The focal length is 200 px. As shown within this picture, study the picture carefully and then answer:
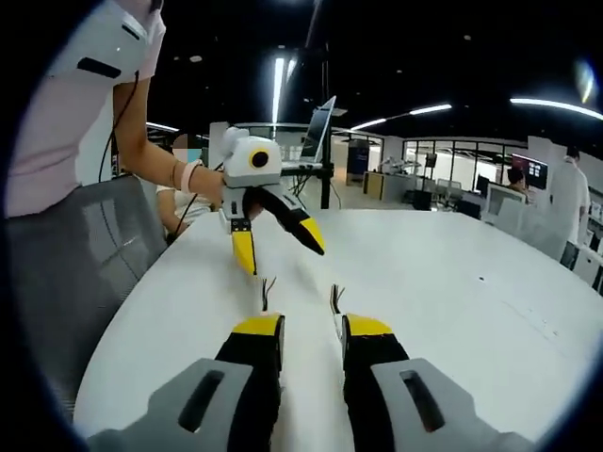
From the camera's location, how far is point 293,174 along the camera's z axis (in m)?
0.641

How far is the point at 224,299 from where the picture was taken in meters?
0.224

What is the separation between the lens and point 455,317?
187mm

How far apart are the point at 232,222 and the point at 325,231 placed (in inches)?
11.56

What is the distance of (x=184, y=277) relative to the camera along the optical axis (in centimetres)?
25.4

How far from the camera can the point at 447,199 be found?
4132mm

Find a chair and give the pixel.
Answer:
(75, 254)

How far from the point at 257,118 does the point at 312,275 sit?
622.1 cm

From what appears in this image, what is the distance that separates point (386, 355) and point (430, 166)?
530.6 cm

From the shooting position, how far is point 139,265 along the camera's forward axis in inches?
9.66

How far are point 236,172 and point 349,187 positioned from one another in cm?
550.7

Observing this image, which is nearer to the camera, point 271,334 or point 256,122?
point 271,334

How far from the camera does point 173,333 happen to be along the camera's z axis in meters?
0.154

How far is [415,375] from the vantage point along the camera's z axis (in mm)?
44

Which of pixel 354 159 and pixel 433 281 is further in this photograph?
pixel 354 159

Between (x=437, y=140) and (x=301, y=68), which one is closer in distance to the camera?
(x=301, y=68)

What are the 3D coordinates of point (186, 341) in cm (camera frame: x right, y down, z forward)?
(-12.4, 11.3, 15.0)

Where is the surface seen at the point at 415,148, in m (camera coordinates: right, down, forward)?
(3.350, -2.552, 5.217)

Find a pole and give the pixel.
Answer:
(326, 192)
